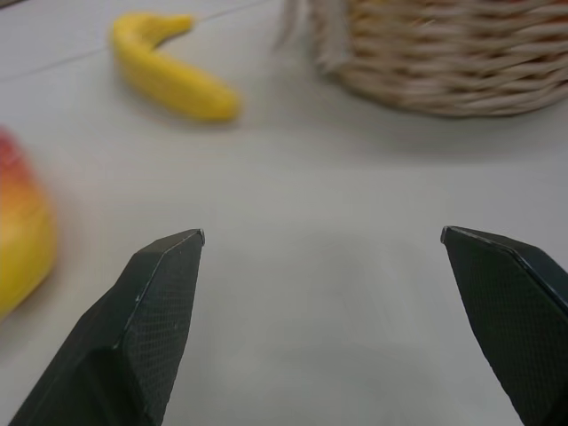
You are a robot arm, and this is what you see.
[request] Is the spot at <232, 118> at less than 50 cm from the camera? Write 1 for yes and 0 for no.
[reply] 1
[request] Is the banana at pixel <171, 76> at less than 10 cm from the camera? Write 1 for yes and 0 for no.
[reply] 0
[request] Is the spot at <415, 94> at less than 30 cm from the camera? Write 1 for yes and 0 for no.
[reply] 1
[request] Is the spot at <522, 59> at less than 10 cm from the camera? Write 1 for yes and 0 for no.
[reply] 0
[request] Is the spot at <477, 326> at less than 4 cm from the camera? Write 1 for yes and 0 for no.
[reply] 0
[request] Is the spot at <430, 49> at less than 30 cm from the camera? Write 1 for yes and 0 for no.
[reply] 1
